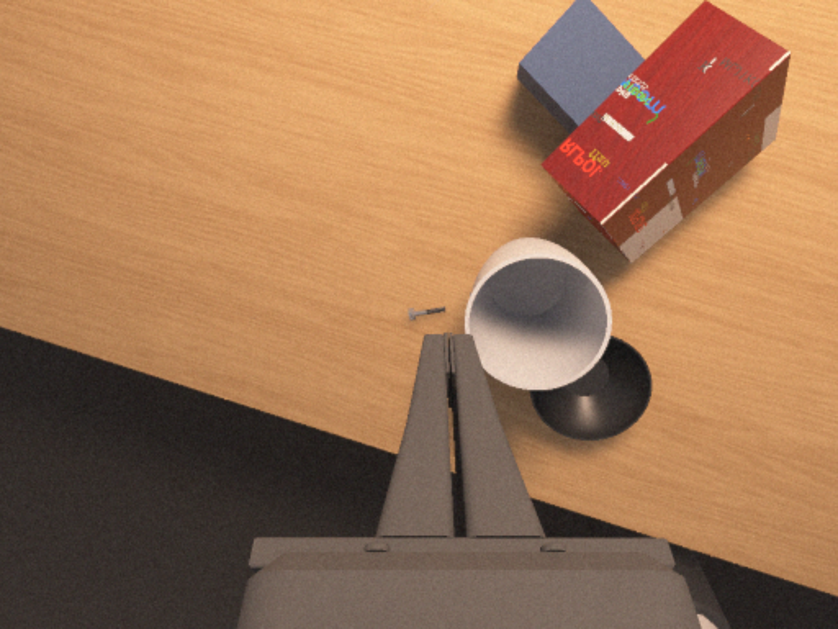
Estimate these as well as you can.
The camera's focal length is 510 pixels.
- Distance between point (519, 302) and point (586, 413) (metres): 0.098
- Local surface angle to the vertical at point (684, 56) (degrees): 57
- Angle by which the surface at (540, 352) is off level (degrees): 87
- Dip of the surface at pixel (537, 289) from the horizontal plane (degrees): 0
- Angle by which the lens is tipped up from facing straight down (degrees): 19
